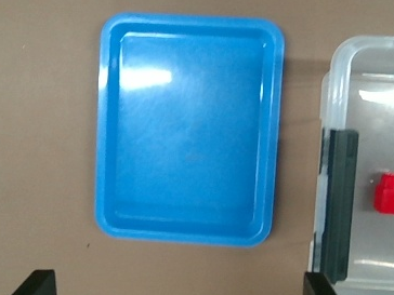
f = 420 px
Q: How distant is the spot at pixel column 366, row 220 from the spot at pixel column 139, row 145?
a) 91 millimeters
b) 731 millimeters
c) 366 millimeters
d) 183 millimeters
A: c
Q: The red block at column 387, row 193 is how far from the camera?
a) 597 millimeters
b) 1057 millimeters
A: a
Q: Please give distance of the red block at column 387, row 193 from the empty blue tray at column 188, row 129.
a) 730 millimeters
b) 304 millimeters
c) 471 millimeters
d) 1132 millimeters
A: b
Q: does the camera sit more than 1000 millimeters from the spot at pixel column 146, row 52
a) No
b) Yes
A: a
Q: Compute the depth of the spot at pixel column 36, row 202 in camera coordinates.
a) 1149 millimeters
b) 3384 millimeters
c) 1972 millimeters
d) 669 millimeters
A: d
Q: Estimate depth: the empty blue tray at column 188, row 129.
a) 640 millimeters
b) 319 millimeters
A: a
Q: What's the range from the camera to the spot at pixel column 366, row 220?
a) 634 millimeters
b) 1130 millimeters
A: a
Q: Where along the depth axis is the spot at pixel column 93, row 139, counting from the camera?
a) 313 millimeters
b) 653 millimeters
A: b
